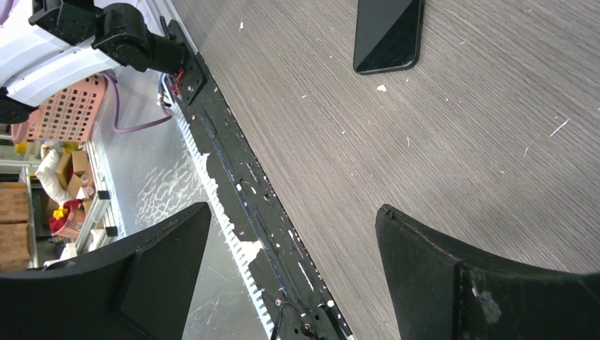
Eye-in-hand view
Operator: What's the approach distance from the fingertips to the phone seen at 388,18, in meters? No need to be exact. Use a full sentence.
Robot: Depth-wise, along the approach, the phone seen at 388,18 lies in front of the fingers by 0.24 m.
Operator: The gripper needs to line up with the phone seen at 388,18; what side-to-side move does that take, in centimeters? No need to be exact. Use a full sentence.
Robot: The side-to-side move that centers the gripper on the phone seen at 388,18 is 10 cm right.
